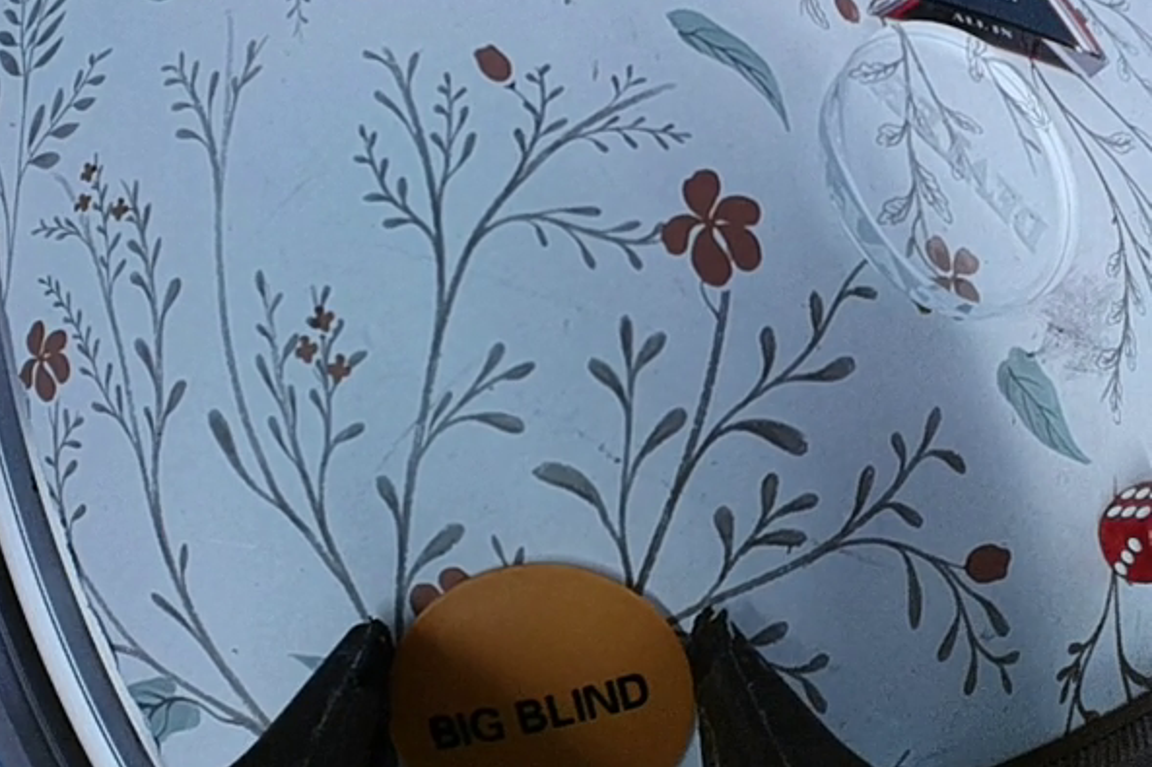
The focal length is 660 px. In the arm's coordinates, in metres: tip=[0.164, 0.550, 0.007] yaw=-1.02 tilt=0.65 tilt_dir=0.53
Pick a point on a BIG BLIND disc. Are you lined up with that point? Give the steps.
BIG BLIND disc: at (542, 680)
Going straight down, the gripper lands at: (541, 654)
Offset right in the image ≈ 0.001 m
Offset up in the image ≈ -0.003 m
Image right, in the arm's axes = (cos(yaw), sin(yaw)) = (cos(-1.02), sin(-1.02)) = (0.523, -0.852)
Image up, in the arm's axes = (-sin(yaw), cos(yaw)) = (0.852, 0.523)
Move = offset right × image right + offset up × image up = 0.001 × (0.523, -0.852) + (-0.003) × (0.852, 0.523) = (-0.002, -0.002) m
New position = tip + move = (0.164, 0.550) + (-0.002, -0.002) = (0.162, 0.548) m
Distance to move = √((-0.002)² + (-0.002)²) = 0.003 m
Lined up (within 0.02 m)? 0.003 < 0.02, so yes
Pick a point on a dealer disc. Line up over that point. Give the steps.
Dealer disc: at (948, 197)
Going straight down, the gripper lands at: (541, 654)
Offset right in the image ≈ 0.080 m
Offset up in the image ≈ 0.075 m
Image right, in the arm's axes = (cos(yaw), sin(yaw)) = (cos(-1.02), sin(-1.02)) = (0.523, -0.852)
Image up, in the arm's axes = (-sin(yaw), cos(yaw)) = (0.852, 0.523)
Move = offset right × image right + offset up × image up = 0.080 × (0.523, -0.852) + 0.075 × (0.852, 0.523) = (0.106, -0.029) m
New position = tip + move = (0.164, 0.550) + (0.106, -0.029) = (0.270, 0.521) m
Distance to move = √(0.106² + (-0.029)²) = 0.110 m
Already lined up (within 0.02 m)? 0.110 ≥ 0.02, so no
